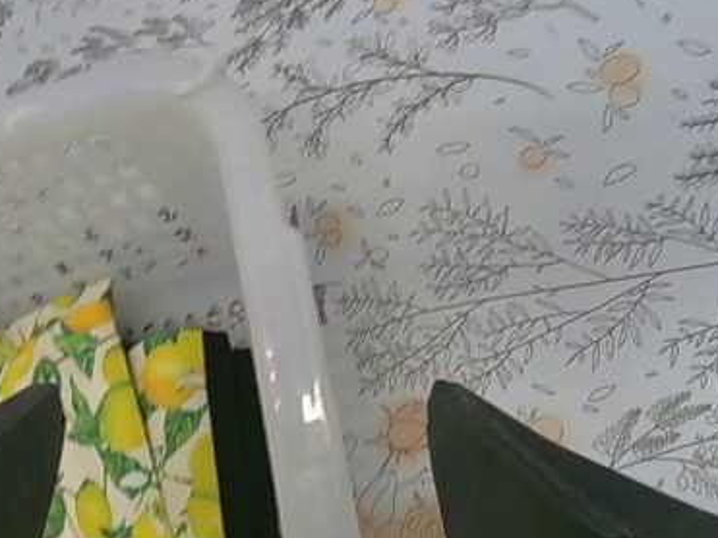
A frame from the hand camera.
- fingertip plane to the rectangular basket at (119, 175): 10.6 cm
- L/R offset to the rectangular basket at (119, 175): 4.1 cm left
